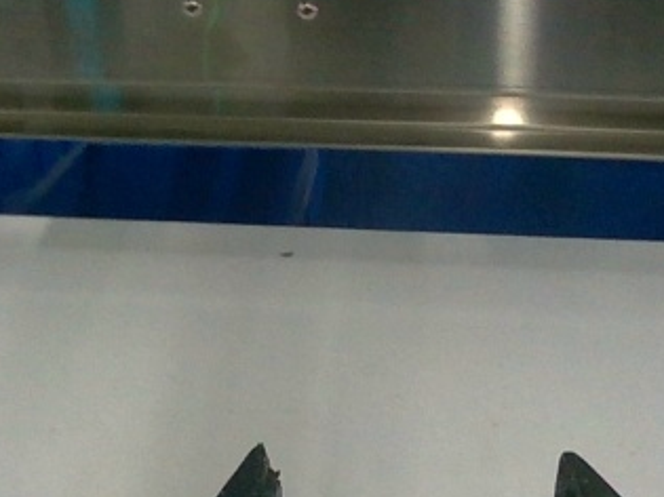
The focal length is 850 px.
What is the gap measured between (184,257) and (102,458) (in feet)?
0.49

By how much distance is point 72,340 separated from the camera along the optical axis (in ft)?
1.49

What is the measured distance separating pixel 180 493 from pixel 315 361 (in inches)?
4.00

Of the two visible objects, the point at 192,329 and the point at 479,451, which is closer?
the point at 479,451

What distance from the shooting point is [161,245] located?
0.52 meters

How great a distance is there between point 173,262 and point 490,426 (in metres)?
0.21

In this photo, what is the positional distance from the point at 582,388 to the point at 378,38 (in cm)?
20.1

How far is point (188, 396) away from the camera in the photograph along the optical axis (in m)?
0.42

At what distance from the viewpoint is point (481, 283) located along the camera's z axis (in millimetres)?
486

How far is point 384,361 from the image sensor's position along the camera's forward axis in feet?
1.44

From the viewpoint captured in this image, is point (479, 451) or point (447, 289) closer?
point (479, 451)

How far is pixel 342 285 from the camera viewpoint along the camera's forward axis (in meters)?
0.48

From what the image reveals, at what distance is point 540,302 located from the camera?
0.47 metres

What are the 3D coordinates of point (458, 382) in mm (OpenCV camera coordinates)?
(64, 68, 424)

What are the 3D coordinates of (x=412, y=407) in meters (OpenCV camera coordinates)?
(0.039, 0.079, 0.411)

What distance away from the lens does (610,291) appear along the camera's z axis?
48.1 cm

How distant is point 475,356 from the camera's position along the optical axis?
1.438 feet

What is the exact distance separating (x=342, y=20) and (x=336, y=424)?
0.640ft

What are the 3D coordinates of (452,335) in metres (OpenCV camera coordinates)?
(0.065, 0.048, 0.452)

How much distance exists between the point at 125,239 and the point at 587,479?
1.509 ft
